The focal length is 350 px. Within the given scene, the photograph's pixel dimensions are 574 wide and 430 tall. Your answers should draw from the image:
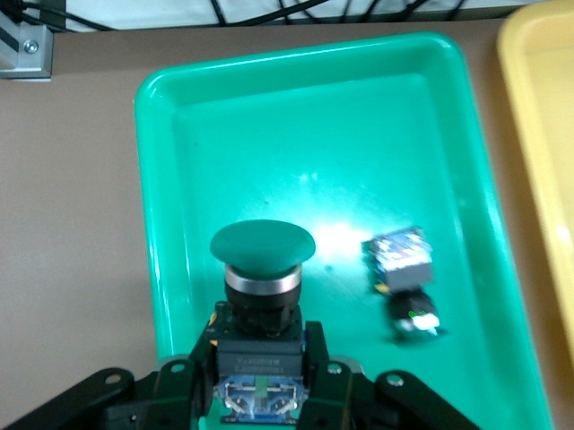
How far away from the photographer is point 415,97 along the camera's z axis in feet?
0.934

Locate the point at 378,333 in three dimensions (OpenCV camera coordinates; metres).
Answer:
(0.067, 0.088, 0.259)

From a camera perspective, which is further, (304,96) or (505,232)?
(304,96)

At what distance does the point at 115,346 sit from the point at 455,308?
0.840 feet

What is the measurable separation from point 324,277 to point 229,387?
0.474ft

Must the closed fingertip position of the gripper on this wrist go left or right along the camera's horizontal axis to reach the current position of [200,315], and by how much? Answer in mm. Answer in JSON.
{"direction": "left", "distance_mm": 56}

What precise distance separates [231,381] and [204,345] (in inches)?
0.67

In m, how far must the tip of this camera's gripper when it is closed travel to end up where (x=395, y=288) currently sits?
0.110

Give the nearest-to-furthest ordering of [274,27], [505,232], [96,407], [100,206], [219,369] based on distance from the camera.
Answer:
[96,407]
[219,369]
[505,232]
[100,206]
[274,27]

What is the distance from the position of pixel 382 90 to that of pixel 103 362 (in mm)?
303

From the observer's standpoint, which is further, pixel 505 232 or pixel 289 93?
pixel 289 93

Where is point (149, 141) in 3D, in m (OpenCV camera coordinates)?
(-0.105, -0.057, 0.260)

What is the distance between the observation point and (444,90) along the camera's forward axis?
0.273m

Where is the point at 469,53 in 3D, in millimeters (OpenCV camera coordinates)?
(152, -137, 289)

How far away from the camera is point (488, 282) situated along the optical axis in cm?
25.3

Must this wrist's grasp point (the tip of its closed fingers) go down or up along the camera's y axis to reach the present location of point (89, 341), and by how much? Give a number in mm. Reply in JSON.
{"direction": "down", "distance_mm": 34}

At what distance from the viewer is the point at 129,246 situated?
267 mm

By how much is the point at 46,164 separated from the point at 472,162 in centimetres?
33.3

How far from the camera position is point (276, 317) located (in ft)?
0.411

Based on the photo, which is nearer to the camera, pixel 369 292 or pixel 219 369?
pixel 219 369

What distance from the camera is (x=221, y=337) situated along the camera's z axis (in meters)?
0.128

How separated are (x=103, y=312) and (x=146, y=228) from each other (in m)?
0.075

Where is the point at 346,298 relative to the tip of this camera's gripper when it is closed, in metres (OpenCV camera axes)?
(0.054, 0.003, 0.099)

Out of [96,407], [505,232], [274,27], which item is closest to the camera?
[96,407]

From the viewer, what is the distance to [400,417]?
0.097 m

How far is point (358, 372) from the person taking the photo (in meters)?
0.124

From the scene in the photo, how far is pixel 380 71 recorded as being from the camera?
0.282 m
